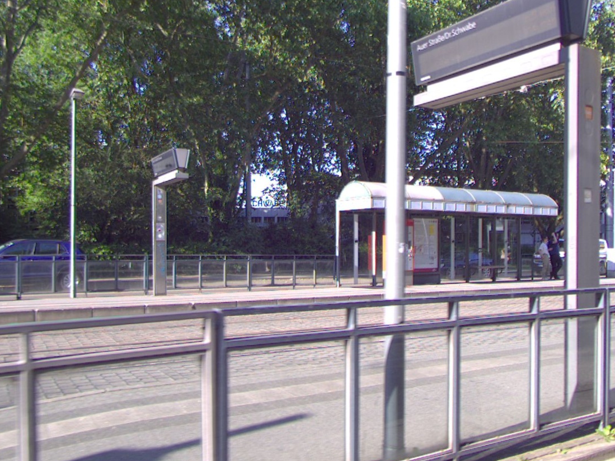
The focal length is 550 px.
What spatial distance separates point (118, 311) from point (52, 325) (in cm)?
123

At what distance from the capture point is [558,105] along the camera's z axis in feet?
13.7

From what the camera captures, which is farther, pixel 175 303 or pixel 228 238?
pixel 228 238

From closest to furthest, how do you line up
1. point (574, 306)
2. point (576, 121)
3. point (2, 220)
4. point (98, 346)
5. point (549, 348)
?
point (574, 306) → point (576, 121) → point (549, 348) → point (98, 346) → point (2, 220)

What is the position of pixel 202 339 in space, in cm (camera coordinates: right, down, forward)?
(-166, 165, 863)

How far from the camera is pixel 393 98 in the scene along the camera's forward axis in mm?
2939

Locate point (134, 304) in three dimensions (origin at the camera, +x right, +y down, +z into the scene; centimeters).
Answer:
(-342, 141, 1075)

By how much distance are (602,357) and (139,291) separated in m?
11.7

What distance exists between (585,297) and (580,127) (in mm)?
1223

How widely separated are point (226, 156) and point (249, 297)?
13699 mm

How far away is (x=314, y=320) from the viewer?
35.4 feet

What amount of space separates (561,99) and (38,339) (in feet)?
25.5

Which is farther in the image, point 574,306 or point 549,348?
point 549,348

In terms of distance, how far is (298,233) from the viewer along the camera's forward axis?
101 ft

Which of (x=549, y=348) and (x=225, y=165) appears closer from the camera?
(x=549, y=348)

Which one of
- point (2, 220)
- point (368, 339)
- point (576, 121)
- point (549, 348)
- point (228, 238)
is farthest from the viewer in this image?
point (228, 238)

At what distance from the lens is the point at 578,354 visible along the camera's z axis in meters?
4.16

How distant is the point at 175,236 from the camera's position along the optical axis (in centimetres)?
2895

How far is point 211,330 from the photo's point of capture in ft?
30.7

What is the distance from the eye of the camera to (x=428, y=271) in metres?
18.6

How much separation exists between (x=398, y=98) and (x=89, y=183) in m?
23.5

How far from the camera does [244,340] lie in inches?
333

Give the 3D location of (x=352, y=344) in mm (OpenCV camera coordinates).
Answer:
(666, 1633, 8144)
